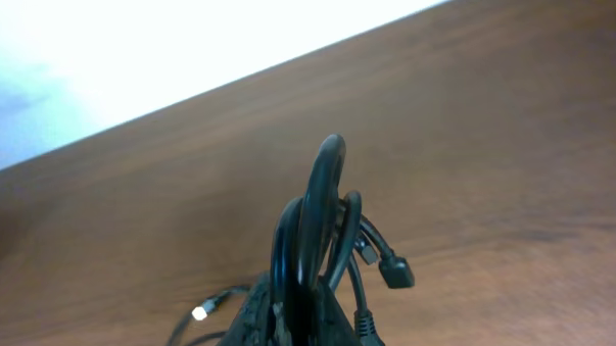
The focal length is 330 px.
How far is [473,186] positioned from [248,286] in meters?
0.287

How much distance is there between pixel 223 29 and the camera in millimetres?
564

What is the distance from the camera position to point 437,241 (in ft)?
1.168

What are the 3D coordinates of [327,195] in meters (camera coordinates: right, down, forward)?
(0.006, 0.007, 0.099)

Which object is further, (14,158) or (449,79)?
(14,158)

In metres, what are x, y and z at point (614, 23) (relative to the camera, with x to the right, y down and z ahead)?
(0.384, -0.187, 0.424)

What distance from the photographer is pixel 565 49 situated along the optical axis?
428 mm

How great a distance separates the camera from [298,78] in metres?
0.584

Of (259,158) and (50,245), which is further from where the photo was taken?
(50,245)

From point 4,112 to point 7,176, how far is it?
201 millimetres

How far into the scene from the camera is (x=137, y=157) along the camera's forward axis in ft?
2.061

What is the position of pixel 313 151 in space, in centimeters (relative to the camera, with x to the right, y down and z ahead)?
(0.7, -3.1, 48.2)

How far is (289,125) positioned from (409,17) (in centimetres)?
27.8

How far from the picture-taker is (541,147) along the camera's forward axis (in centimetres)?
37.1

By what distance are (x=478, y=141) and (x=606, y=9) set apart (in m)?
0.256

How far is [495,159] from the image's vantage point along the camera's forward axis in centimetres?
38.2

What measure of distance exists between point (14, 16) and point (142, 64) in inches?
7.55

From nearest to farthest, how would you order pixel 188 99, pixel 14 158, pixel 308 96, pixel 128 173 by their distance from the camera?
pixel 308 96
pixel 128 173
pixel 188 99
pixel 14 158

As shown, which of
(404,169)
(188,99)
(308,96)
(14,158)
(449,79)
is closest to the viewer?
(404,169)

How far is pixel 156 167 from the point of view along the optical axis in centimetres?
59.1

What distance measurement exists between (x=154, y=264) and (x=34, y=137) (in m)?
0.515

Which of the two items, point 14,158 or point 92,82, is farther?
point 14,158

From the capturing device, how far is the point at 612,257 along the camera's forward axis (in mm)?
297
